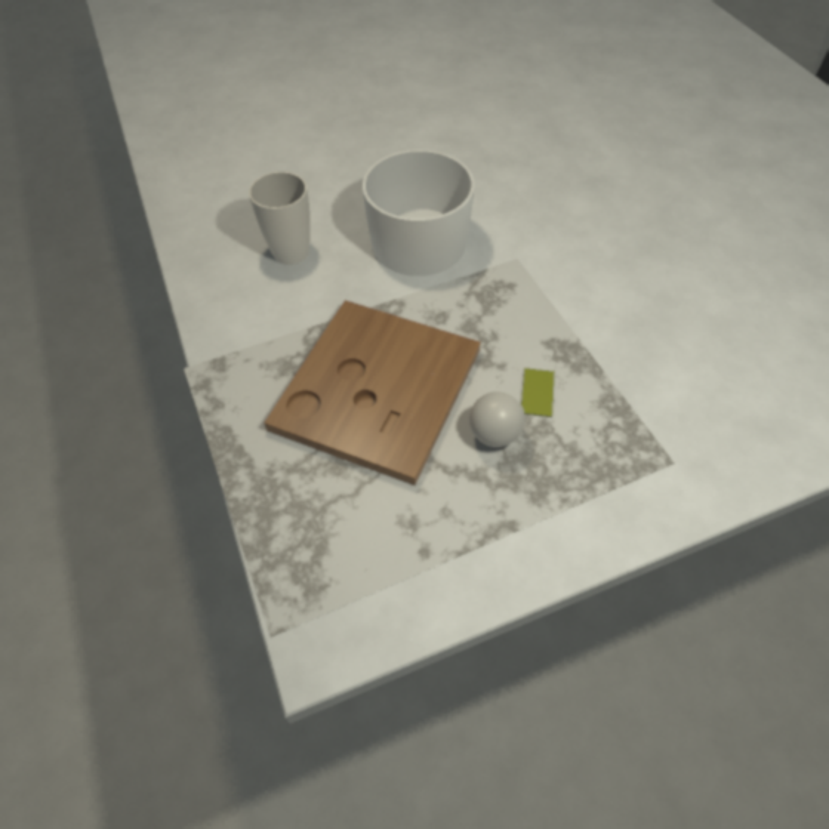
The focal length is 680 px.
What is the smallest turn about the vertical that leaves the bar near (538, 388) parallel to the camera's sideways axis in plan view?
about 81 deg
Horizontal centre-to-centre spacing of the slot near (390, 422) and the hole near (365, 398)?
about 4.1 centimeters
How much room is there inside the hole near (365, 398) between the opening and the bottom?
about 1.1 centimeters
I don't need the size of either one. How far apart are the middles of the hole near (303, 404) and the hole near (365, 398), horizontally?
about 6.6 centimeters
